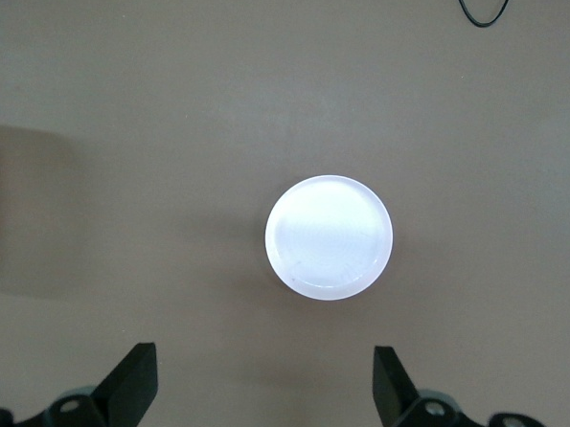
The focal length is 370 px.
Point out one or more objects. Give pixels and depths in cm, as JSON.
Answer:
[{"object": "pink plate", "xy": [329, 235], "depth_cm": 54.4}]

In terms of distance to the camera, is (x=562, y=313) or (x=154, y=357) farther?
(x=562, y=313)

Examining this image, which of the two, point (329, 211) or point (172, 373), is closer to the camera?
point (329, 211)

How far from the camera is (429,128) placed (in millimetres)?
525

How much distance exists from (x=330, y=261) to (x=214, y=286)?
0.180 meters

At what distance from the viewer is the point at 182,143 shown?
544 millimetres

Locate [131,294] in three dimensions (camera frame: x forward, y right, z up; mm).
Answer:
(573, -237, -125)

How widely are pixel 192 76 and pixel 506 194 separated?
0.485 metres

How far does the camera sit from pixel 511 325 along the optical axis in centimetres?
55.1

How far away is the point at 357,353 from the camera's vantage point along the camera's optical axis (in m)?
0.566

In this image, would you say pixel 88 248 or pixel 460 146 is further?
pixel 88 248

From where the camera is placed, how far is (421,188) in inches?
21.07

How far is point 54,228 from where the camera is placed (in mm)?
567

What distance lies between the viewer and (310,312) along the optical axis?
56.4 centimetres

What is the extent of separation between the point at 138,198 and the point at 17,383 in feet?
1.205

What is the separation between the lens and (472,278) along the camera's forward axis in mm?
546

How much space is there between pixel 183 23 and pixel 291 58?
0.160m

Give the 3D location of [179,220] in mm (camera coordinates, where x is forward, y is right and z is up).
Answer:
(557, -157, -11)
